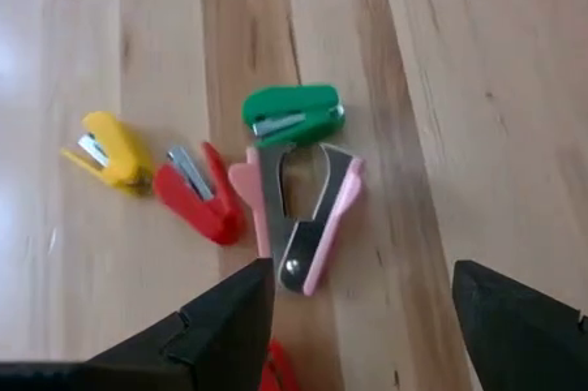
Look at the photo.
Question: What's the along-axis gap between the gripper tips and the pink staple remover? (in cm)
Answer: 4.6

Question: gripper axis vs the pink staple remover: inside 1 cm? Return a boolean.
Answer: False

